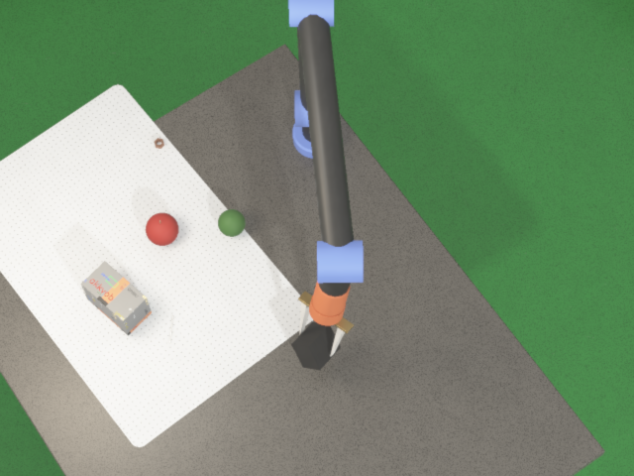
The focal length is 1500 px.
The real-world distance between the block seen at (315, 346) and the box seen at (116, 297) is approximately 0.41 metres.
The real-world distance between point (317, 22) and point (371, 107) is approximately 1.47 metres.
The real-world distance between the ball seen at (231, 222) and point (387, 466) is approximately 0.58 metres.
The real-world distance between point (131, 316) and point (306, 317) is approximately 0.35 metres.
The real-world distance between point (188, 223) and point (536, 116) is approximately 1.40 metres.
Point (371, 107) is farther from the camera than the ball seen at (231, 222) by 1.13 metres.
